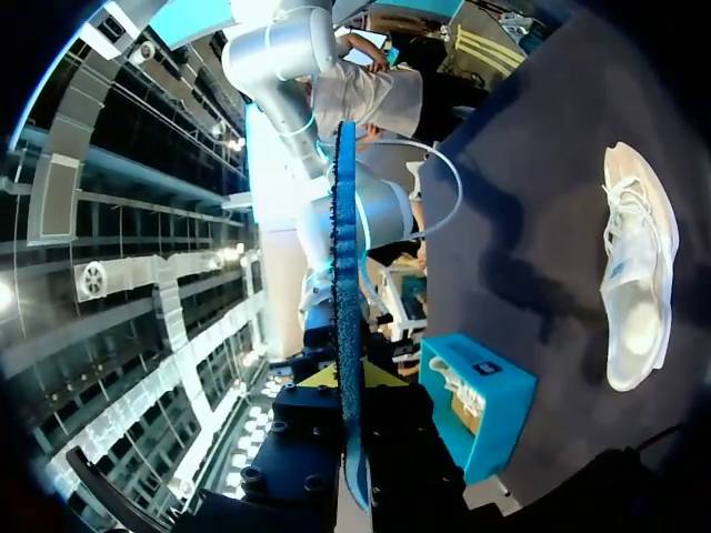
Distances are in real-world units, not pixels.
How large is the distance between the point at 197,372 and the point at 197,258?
8.926 feet

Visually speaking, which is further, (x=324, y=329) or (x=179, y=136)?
(x=179, y=136)

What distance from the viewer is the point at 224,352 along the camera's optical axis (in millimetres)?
5519

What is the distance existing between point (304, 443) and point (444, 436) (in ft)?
2.386

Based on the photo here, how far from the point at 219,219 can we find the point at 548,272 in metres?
7.230

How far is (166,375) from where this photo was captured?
9.711 feet

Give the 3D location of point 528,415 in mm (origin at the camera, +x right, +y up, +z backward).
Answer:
(377, -310, -328)

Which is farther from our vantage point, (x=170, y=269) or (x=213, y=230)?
(x=213, y=230)

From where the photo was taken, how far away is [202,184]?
501.4cm

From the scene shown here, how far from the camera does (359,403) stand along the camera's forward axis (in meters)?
0.072

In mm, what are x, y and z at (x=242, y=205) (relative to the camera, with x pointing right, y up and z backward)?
(-3174, 1901, -6046)

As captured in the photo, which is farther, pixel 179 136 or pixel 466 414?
pixel 179 136

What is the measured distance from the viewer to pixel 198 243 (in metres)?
5.182

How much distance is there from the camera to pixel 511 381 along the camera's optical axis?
0.350 m

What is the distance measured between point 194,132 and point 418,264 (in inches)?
258.32

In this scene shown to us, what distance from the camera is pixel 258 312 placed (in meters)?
6.774

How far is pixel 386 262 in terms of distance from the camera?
184.3cm
